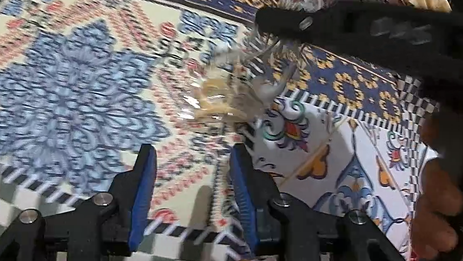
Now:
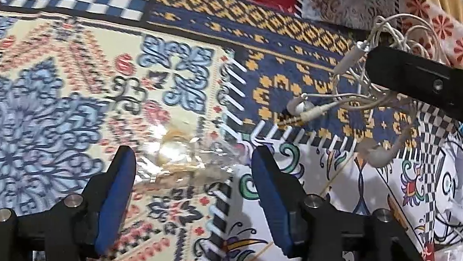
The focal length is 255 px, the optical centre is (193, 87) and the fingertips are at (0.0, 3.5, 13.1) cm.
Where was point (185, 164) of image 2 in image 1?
[219, 108]
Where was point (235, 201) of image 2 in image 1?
[258, 140]
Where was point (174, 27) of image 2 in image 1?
[206, 6]
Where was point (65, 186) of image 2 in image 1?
[118, 123]
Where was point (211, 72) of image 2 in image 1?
[236, 42]
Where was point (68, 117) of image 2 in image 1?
[121, 67]
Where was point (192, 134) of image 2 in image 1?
[224, 86]
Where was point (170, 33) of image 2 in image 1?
[203, 10]
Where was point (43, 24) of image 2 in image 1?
out of view
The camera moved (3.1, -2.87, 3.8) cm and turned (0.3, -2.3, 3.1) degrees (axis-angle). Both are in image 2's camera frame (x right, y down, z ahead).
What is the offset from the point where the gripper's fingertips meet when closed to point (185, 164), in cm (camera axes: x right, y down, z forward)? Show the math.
In image 1: (219, 108)
Lens distortion: small
Corrected for the turn = (219, 108) rotated by (-0.3, 2.3, -3.1) degrees = (231, 108)
Shift in y = 108 − 164 = -56 px
Pixels from centre = 108 − 87 = 21 px
Depth = (focal length × move down − pixels from centre × move ahead) / shift = (255 × (-2.87) − 21 × 3.8) / (-56) = (-731.85 − 79.8) / (-56) = -811.65 / (-56) = 14.5 cm
Right of the camera ≈ -0.5 cm
Down from the camera ≈ 4.6 cm
Offset = (right, down, depth) − fingertips = (-0.5, 4.6, 14.5) − (0.0, 3.5, 13.1) = (-0.5, 1.1, 1.4) cm
Between the fingers? maybe
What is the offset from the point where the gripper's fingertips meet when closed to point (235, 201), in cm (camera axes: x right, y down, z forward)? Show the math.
In image 1: (258, 140)
Lens distortion: too large to triangulate
Estimated depth ≈ 13.2 cm
Right of the camera ≈ 2.4 cm
Down from the camera ≈ 6.5 cm
Offset = (right, down, depth) − fingertips = (2.4, 6.5, 13.2) − (0.0, 3.5, 13.1) = (2.4, 3.0, 0.1) cm
Between the fingers? no
